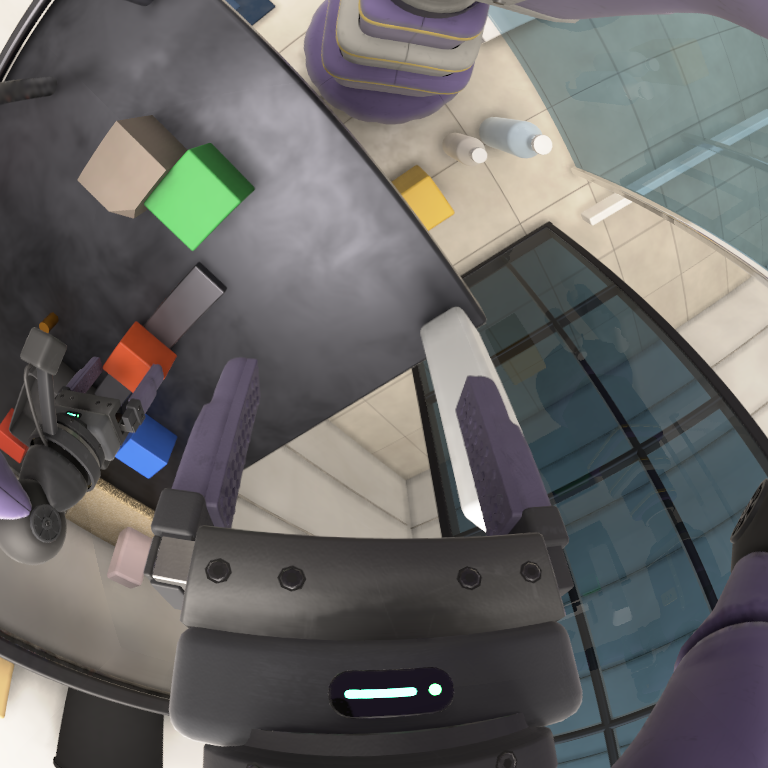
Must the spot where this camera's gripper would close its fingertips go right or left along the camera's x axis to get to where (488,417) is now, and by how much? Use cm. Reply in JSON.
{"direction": "right", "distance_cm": 3.9}

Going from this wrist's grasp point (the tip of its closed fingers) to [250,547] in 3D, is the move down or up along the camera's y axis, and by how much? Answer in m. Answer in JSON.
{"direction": "down", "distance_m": 0.028}

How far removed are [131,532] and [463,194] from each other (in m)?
1.264

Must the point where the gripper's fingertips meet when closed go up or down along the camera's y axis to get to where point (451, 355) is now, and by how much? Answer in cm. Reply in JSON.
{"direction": "up", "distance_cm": 2.5}

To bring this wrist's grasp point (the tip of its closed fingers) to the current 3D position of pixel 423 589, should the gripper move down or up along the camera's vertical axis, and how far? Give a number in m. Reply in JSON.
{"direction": "down", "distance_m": 0.035}

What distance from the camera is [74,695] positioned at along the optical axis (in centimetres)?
32.2

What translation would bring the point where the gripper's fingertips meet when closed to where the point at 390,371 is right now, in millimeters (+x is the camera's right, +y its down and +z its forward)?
(15, -14, 301)

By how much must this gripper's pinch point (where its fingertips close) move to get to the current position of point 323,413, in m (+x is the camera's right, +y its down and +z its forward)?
(-0.066, 0.035, 0.337)

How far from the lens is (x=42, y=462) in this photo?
201 millimetres

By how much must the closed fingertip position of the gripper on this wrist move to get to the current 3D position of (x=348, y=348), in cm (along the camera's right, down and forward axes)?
(-3.0, -3.8, 27.8)

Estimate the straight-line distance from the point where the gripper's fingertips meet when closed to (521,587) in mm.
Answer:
84

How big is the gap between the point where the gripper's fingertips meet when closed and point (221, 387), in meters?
0.046

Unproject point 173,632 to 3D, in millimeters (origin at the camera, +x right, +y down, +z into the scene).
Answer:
(-471, 556, 658)

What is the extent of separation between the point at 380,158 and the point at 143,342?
3.184 ft

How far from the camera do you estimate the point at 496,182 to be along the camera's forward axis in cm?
109.5

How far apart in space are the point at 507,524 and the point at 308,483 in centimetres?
136.3

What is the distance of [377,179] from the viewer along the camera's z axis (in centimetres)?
29.7

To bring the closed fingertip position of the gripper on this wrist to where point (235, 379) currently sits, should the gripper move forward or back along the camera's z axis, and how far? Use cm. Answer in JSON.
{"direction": "back", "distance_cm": 2.1}

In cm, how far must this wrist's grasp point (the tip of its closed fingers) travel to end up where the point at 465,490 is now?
14.1

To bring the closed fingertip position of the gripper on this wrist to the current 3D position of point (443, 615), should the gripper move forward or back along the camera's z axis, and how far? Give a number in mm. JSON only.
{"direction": "back", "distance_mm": 73}
